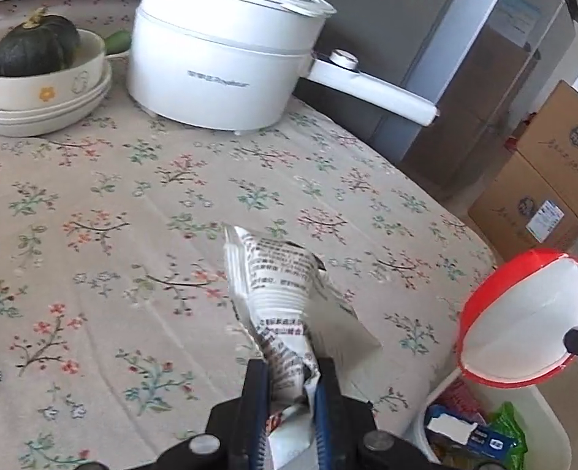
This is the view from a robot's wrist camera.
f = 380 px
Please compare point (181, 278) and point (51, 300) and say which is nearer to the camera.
point (51, 300)
